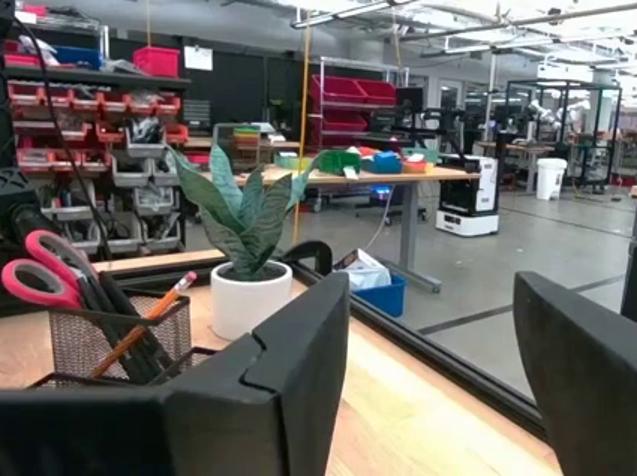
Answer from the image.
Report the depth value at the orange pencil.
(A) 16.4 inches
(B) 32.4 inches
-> A
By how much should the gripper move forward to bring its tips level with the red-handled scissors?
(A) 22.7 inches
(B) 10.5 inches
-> B
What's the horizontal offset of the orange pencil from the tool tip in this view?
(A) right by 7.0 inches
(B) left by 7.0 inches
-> B
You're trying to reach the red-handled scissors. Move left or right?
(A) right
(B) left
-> B
